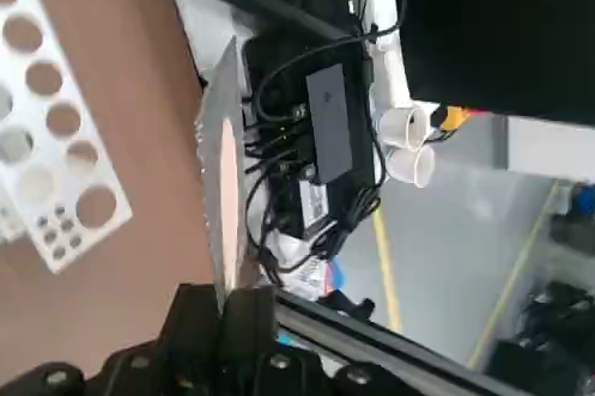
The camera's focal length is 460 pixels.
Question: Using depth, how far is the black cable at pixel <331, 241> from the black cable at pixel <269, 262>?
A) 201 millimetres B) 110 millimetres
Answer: B)

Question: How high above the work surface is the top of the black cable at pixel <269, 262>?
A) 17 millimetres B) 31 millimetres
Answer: B)

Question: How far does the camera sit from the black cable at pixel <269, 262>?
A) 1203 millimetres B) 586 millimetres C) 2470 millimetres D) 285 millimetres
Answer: B)

